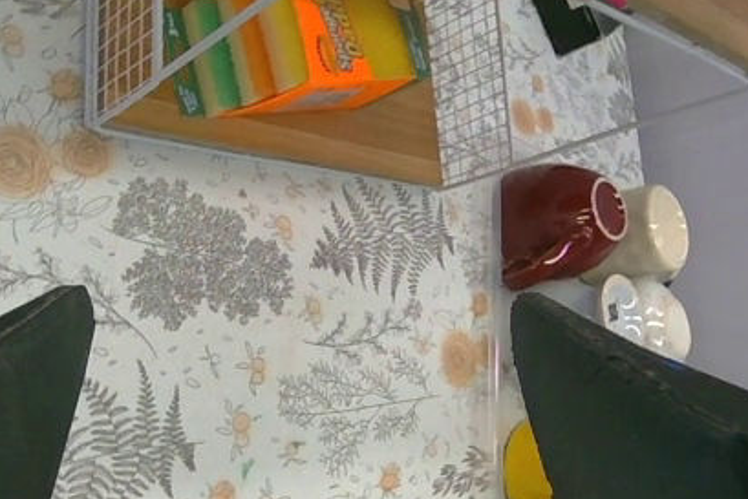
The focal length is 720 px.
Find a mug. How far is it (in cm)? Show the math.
Position in the image: (562, 212)
Opposite edges: (501, 228), (625, 224)
Size in pixels = sqrt((625 - 501)**2 + (228 - 224)**2) = 124 px
Real size ~ 10.4 cm
Depth = focal length * real size / size in pixels = 720 * 10.4 / 124 = 60.4 cm
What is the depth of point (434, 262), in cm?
57.4
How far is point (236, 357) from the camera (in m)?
0.439
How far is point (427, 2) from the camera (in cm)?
63.4
